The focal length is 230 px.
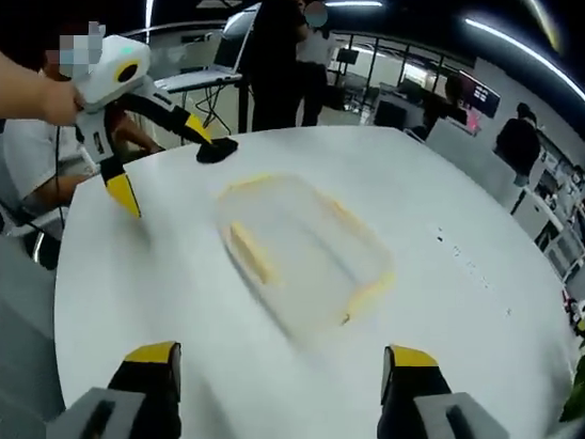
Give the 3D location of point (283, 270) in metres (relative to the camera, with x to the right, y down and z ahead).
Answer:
(-0.010, 0.059, 0.253)

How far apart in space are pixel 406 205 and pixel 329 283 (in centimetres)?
26.0

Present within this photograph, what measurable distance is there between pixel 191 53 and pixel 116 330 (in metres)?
5.330

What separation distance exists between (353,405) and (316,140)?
1.900 feet

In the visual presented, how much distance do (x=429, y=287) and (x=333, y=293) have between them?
145 mm

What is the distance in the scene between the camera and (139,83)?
0.177 meters

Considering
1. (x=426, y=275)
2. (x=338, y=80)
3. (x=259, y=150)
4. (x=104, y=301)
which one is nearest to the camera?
(x=104, y=301)

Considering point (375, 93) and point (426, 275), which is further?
point (375, 93)

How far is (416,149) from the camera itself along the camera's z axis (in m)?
0.735

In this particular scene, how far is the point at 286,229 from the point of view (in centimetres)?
30.5

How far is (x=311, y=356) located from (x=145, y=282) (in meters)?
0.197

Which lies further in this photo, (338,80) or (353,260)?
(338,80)

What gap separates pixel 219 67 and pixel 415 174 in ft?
2.309

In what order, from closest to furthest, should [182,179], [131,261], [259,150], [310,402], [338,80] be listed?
[310,402]
[131,261]
[182,179]
[259,150]
[338,80]

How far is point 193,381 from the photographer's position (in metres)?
0.144

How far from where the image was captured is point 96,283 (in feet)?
0.626

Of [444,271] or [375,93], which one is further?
[375,93]

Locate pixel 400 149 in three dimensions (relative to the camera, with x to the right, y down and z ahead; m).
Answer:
(0.371, -0.245, 0.680)

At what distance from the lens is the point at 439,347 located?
7.53 inches

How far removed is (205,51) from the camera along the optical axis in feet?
11.669

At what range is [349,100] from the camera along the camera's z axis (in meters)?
4.066

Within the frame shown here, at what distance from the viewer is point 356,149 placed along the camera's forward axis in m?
0.583

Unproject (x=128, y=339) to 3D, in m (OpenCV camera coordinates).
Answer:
(-0.163, 0.117, 0.156)
